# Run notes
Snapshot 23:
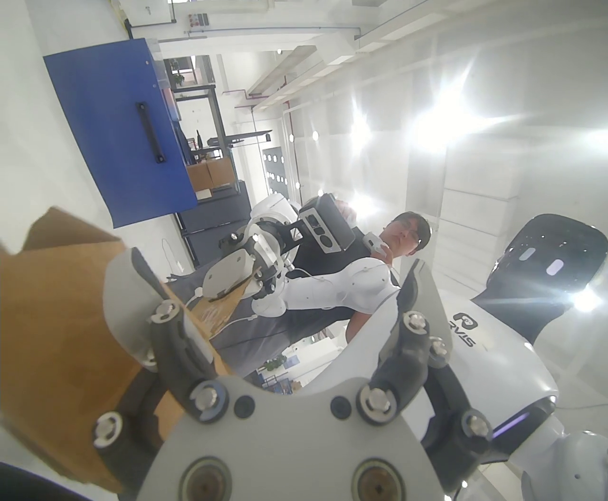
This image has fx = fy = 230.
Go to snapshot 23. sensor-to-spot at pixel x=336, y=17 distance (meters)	4.72
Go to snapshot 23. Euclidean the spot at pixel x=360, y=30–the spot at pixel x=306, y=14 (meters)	1.29
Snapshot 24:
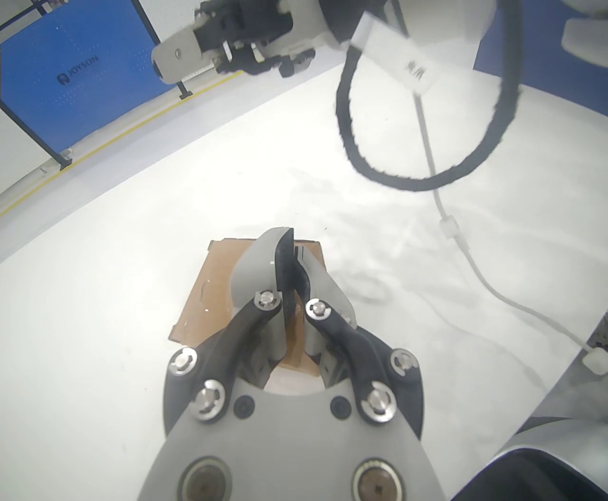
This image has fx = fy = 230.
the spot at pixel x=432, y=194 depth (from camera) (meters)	0.26
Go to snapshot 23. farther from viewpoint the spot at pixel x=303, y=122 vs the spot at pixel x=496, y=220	spot at pixel x=303, y=122
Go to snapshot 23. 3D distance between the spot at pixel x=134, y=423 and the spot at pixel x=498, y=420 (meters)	0.42
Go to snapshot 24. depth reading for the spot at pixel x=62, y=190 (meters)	2.05
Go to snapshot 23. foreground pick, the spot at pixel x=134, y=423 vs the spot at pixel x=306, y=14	spot at pixel x=134, y=423
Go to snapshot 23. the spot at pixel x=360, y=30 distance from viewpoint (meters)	4.88
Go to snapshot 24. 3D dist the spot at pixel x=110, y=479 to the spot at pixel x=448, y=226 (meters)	0.39
